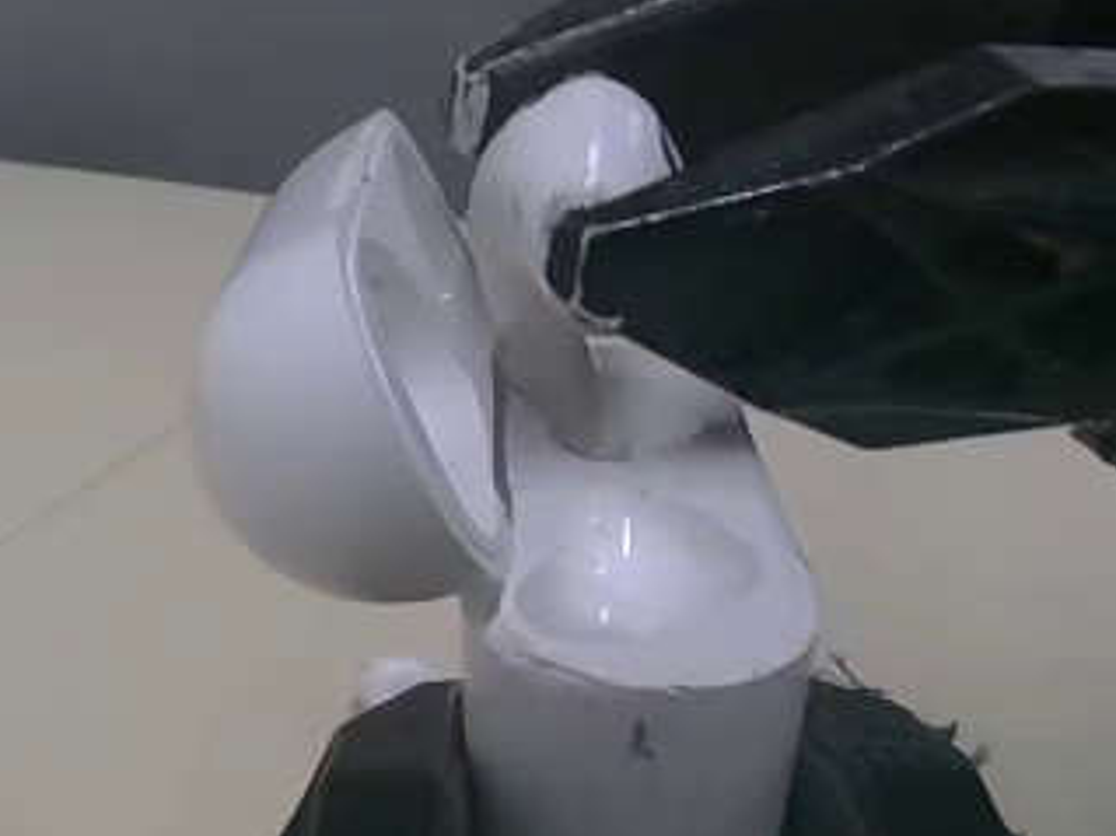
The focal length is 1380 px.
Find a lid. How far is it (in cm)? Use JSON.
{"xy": [348, 390], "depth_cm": 7.1}
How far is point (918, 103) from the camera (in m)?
0.086
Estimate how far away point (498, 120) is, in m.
0.099
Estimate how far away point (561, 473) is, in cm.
8.4
